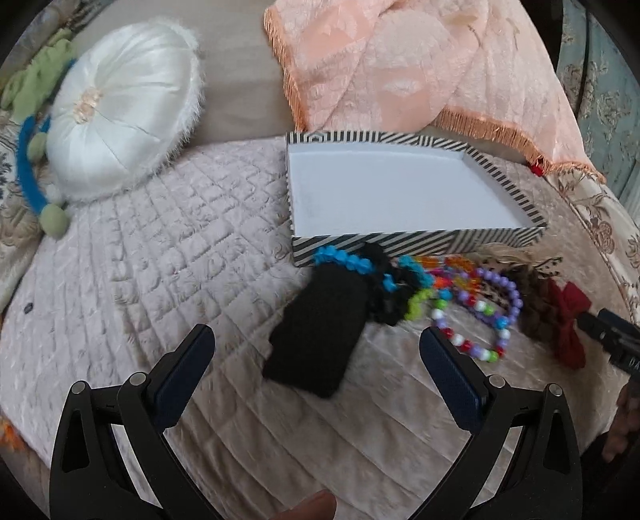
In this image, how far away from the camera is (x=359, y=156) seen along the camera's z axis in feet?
1.147

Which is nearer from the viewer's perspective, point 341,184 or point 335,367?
point 335,367

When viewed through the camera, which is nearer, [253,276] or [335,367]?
[335,367]

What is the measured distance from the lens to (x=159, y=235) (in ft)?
0.813

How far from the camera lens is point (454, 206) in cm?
27.9

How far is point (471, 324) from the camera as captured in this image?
0.174 m

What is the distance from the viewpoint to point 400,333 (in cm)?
17.3

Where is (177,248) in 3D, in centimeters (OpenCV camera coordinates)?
(-14.9, -1.5, 23.4)

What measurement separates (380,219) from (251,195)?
0.159 meters

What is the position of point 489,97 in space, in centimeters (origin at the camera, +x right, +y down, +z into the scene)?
(36.0, -34.6, 33.2)

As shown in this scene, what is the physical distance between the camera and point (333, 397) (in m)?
0.142

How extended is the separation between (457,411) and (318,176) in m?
0.298

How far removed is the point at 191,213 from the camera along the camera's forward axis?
272 mm

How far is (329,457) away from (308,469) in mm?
15

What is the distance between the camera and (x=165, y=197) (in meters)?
0.299

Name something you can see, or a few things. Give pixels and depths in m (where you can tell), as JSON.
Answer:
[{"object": "black pouch", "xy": [315, 336], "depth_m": 0.136}, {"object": "round white cushion", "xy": [119, 116]}, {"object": "peach blanket", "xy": [400, 67], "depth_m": 0.330}, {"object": "quilted bed", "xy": [168, 256], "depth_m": 0.227}, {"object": "blue bead bracelet", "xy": [343, 260]}, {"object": "striped box", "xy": [404, 239], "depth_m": 0.199}]

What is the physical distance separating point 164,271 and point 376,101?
0.440 meters
